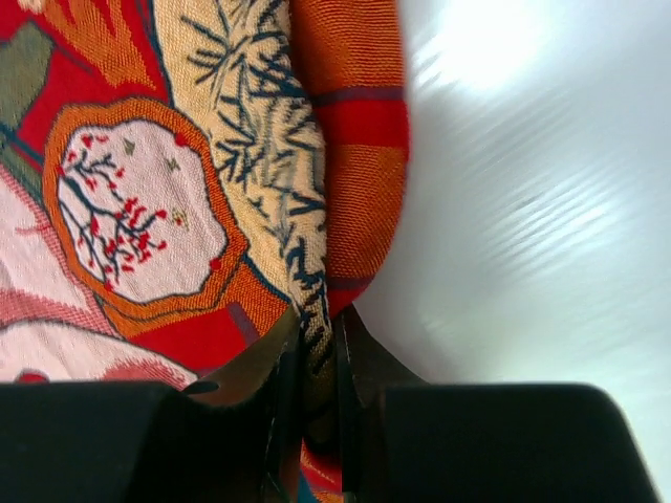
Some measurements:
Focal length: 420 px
(1) Less than 7.1 cm between the lens and the surface at [511, 294]?
Solution: no
(2) Is the surface at [226, 25] in excess of 8 cm from the lens?
Solution: yes
(3) Estimate how far from the lens the surface at [151, 408] is.
Solution: In this image, the depth of the surface at [151, 408] is roughly 3.3 cm.
(4) What distance separates the surface at [441, 361] from the camera?
Solution: Seen from the camera, the surface at [441, 361] lies at a depth of 16.4 cm.
